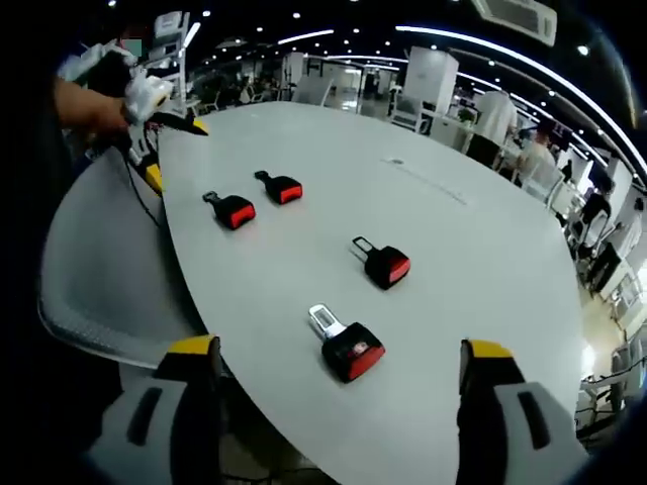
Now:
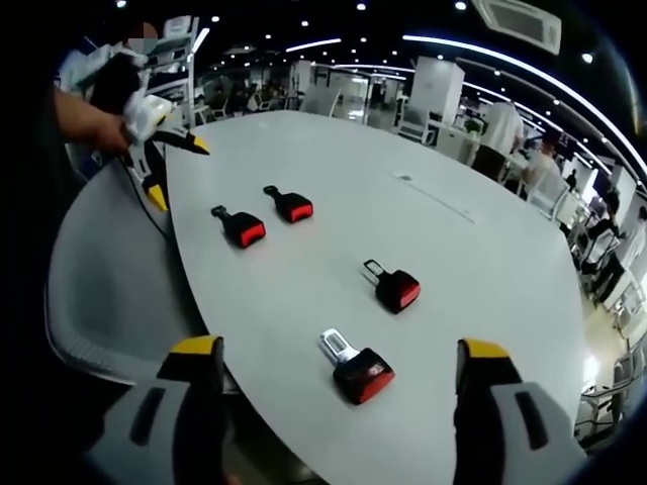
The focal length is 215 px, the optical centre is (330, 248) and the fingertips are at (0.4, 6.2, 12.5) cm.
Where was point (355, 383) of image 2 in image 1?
[344, 359]
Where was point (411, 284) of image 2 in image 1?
[401, 260]
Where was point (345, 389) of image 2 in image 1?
[334, 366]
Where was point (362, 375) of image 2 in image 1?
[348, 352]
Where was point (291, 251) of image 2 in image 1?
[281, 231]
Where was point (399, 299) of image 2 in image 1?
[388, 275]
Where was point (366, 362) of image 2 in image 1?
[353, 338]
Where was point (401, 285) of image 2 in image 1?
[391, 261]
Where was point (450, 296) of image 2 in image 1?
[441, 274]
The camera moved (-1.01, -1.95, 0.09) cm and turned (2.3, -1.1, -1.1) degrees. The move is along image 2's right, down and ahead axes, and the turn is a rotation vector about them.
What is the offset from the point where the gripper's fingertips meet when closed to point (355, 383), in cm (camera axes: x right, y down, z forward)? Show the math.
Same point in image 1: (344, 359)
Lens distortion: too large to triangulate
Depth by eye: about 17.4 cm
Right of the camera: about 2.4 cm
Down from the camera: about 12.8 cm
Offset = (right, down, depth) - fingertips = (2.4, 12.8, 17.4) - (0.4, 6.2, 12.5) = (2.0, 6.6, 4.9) cm
Is that point where the fingertips would close? no
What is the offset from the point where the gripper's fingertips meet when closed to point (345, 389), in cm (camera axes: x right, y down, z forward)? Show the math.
Same point in image 1: (334, 366)
Lens distortion: too large to triangulate
Depth by eye: about 18.1 cm
Right of the camera: about 1.5 cm
Down from the camera: about 14.1 cm
Offset = (right, down, depth) - fingertips = (1.5, 14.1, 18.1) - (0.4, 6.2, 12.5) = (1.1, 7.9, 5.6) cm
Is that point where the fingertips would close? no
